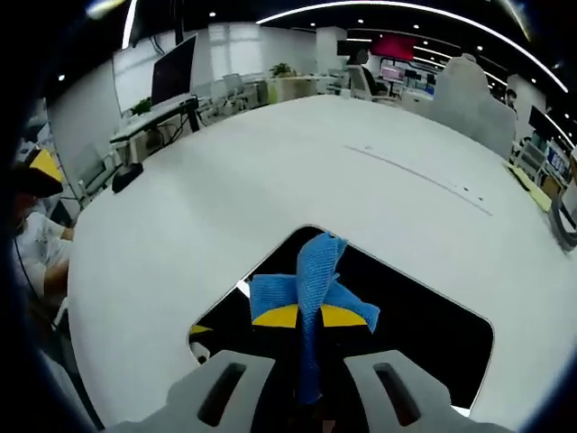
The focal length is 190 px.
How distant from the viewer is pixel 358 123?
44.2 cm

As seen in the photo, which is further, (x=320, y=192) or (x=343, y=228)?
(x=320, y=192)

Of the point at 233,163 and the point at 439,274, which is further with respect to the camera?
the point at 233,163

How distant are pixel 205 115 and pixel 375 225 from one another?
439.8 cm

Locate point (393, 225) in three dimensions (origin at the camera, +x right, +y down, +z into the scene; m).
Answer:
(0.100, 0.005, 0.186)

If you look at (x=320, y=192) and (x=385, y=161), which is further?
(x=385, y=161)

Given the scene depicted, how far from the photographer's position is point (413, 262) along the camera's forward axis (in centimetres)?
15.3

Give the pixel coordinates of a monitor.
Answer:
(173, 72)

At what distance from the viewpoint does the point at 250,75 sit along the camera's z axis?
3.629 metres

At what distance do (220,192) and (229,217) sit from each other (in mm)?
57

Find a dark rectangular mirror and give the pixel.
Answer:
[424,316]

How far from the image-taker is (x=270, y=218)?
0.200 m

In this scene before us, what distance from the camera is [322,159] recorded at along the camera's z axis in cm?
28.9

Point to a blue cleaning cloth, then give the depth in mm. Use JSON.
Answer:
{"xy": [311, 280], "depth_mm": 115}

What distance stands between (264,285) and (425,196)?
234 millimetres

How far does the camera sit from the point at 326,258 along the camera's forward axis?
4.89 inches

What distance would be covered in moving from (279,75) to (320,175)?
3989 mm

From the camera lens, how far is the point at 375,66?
150.63 inches

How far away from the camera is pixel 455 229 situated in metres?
0.176

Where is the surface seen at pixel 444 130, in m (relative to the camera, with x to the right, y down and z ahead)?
(0.543, -0.341, 0.497)
